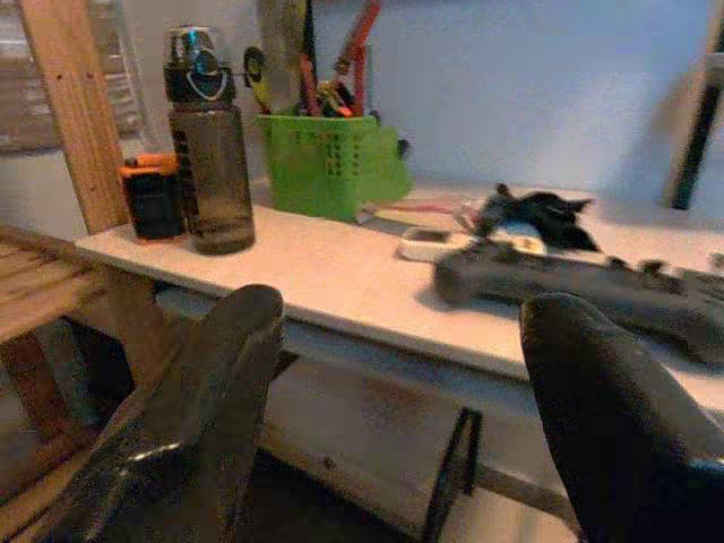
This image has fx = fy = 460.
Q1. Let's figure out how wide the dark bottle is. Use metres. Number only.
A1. 0.071

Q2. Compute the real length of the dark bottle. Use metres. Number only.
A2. 0.227

